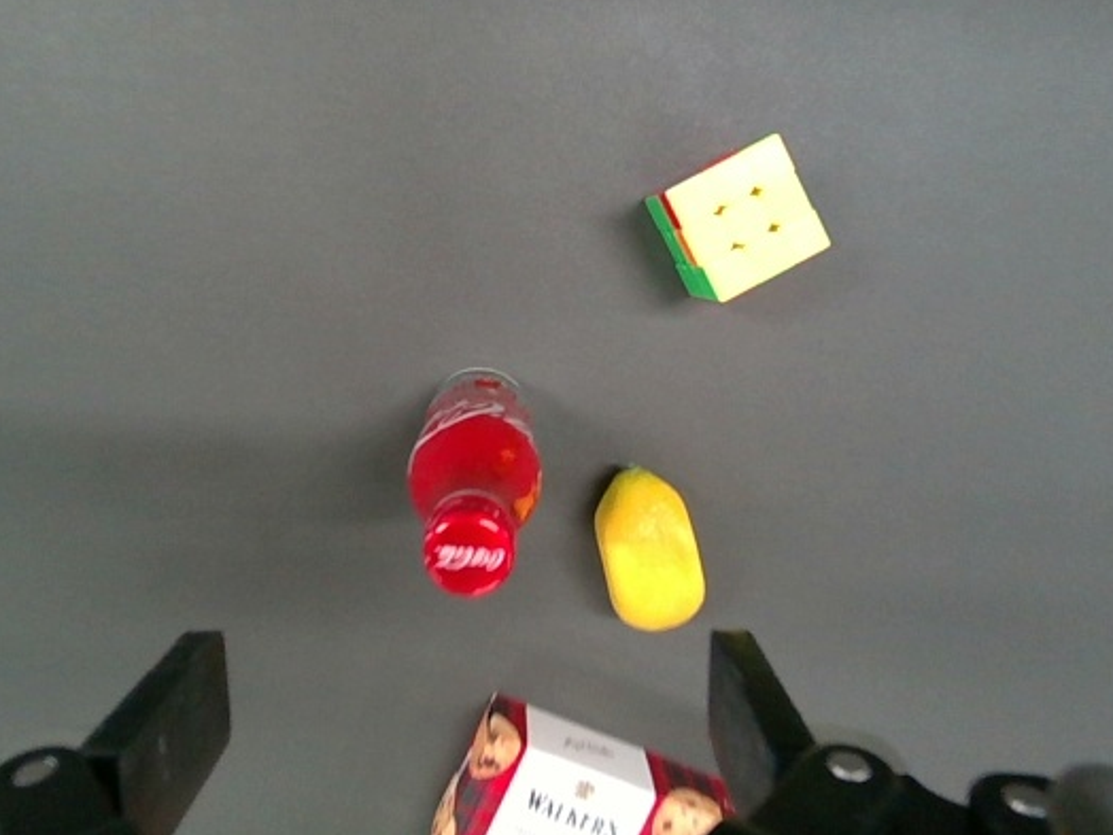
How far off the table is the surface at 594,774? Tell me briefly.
The surface at 594,774 is 38 mm above the table.
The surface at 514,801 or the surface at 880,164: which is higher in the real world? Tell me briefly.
The one that's higher is the surface at 514,801.
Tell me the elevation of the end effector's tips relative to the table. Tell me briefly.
To bring its tips level with the table, the hand must descend 275 mm.
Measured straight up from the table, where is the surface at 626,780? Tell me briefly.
Measured up from the table, the surface at 626,780 is at 35 mm.
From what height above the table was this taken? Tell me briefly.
The camera is 420 mm above the table.
